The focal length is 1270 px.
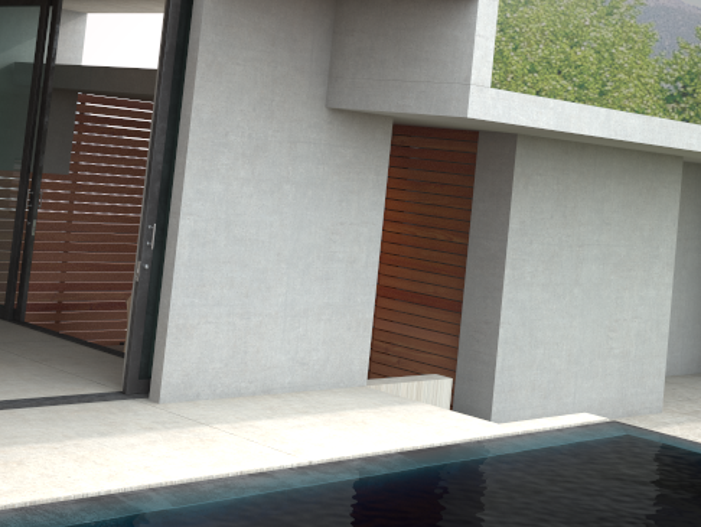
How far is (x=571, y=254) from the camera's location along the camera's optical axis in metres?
13.5

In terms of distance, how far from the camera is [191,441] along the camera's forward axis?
8696 millimetres

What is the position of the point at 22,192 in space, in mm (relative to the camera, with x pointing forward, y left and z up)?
(12419, 3205, 682)

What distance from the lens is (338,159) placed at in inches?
424

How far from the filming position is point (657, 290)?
1489 cm

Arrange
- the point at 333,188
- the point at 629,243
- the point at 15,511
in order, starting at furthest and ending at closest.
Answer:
the point at 629,243 → the point at 333,188 → the point at 15,511

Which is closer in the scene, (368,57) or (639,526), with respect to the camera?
(639,526)

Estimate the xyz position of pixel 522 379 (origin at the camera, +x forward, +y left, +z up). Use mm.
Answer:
(13138, -1716, -1125)

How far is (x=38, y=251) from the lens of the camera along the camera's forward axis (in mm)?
14915

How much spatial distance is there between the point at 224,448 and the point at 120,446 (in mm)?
693

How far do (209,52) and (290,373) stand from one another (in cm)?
278

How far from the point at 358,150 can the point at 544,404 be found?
3960 millimetres

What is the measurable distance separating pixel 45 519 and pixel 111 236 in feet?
30.0

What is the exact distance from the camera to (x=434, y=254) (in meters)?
13.6

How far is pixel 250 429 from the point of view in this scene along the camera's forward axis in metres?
9.23

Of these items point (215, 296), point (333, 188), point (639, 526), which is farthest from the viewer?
point (333, 188)

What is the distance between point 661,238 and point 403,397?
5103 millimetres

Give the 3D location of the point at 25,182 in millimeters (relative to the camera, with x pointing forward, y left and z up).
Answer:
(12404, 3176, 780)

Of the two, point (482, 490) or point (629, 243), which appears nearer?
point (482, 490)

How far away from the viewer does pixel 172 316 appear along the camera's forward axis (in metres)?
9.69

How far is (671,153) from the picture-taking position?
14.3 metres

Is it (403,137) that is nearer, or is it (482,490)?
(482,490)

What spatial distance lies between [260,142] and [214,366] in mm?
1764
